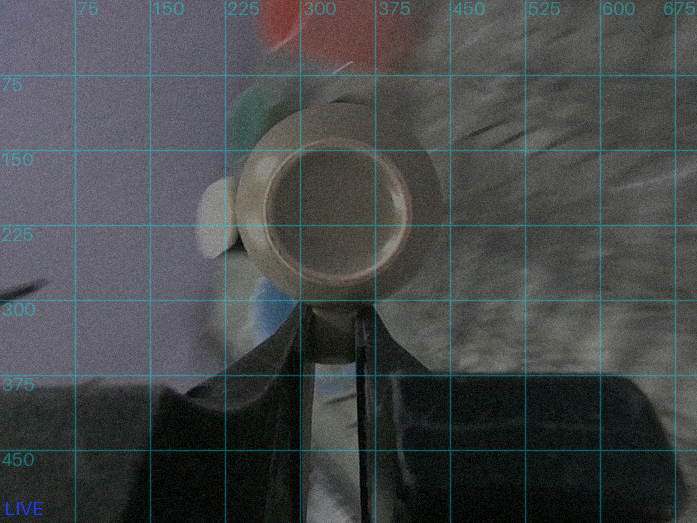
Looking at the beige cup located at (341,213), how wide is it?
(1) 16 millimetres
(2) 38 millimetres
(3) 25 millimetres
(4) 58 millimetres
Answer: (4)
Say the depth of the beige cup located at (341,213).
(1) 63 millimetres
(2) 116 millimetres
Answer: (2)
